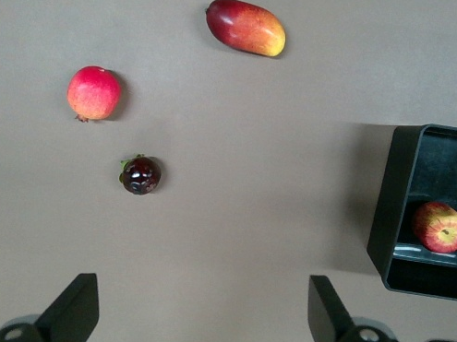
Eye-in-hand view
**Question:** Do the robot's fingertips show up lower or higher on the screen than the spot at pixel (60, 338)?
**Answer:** higher

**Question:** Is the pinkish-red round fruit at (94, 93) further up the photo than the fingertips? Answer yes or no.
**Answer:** yes

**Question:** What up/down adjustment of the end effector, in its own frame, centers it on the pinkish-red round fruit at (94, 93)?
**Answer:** 12.5 centimetres up

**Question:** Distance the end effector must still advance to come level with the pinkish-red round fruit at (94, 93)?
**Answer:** 35.6 centimetres

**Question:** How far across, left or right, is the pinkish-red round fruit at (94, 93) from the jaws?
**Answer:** 17.7 centimetres left

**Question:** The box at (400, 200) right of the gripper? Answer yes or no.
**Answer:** yes

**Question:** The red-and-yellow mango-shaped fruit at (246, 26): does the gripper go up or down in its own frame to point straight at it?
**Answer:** up

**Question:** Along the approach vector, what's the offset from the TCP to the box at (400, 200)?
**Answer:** 33.3 centimetres

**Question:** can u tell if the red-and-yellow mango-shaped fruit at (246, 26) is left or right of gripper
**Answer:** right

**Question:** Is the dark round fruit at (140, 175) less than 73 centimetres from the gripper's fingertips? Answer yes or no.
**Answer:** yes

